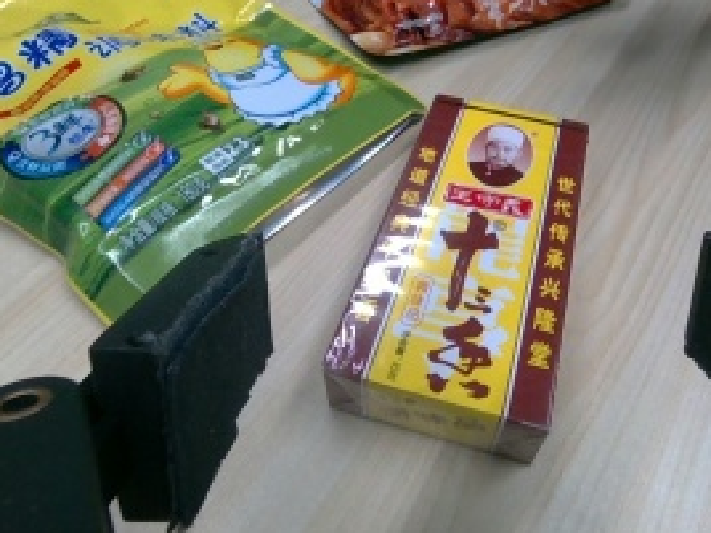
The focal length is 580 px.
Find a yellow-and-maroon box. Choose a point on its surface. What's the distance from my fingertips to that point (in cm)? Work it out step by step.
Where the fingertips would meet: pixel (479, 269), depth ≈ 11.4 cm
Yellow-and-maroon box: pixel (447, 343), depth ≈ 15.2 cm
Ahead = object depth − fingertip depth = 15.2 − 11.4 = 3.8 cm
Right of the fingertips ≈ -0.5 cm
Down from the fingertips ≈ 2.2 cm
Total distance = √(ahead² + right² + down²) = √(3.8² + (-0.5)² + 2.2²) = 4.4 cm
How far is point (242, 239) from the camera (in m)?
0.092
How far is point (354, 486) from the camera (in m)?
0.151
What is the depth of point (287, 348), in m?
0.175
